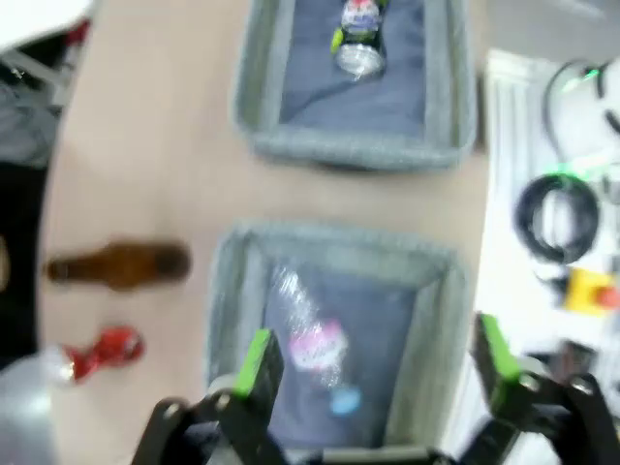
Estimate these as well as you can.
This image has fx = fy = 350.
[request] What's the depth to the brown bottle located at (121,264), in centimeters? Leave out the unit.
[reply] 27.6
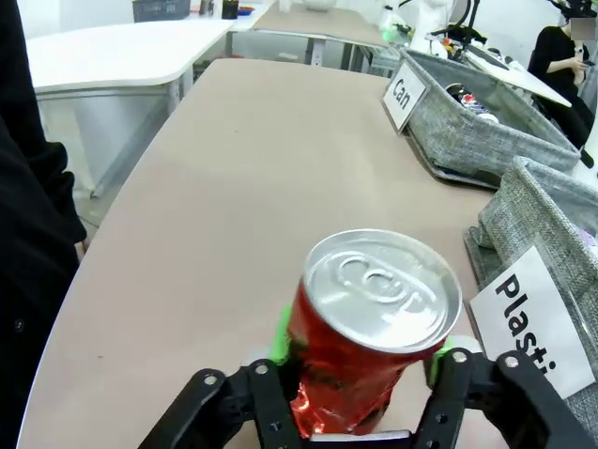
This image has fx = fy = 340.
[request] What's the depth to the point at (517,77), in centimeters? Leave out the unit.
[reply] 148.5
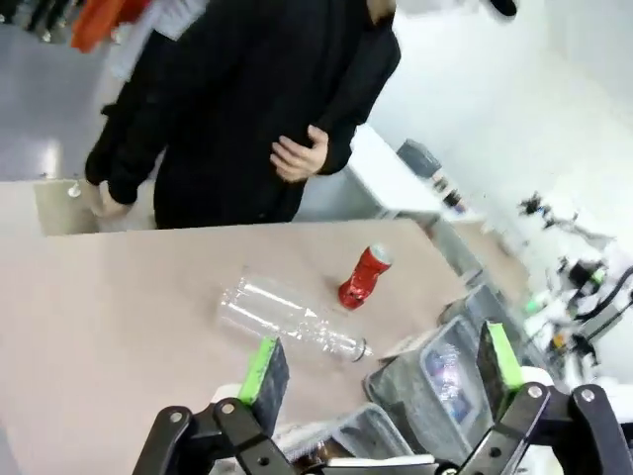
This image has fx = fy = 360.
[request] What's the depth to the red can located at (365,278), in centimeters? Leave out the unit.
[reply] 61.6
